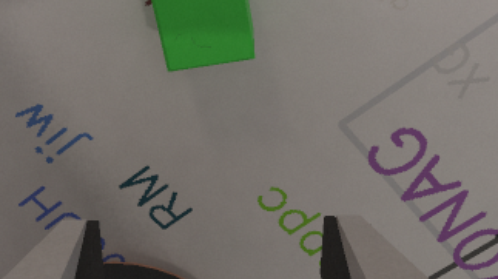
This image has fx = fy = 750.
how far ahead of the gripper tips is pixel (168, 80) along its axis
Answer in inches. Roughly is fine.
approximately 4 in

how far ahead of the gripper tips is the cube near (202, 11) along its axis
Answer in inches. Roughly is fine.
approximately 3 in

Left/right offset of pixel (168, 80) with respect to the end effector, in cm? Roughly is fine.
1 cm to the left

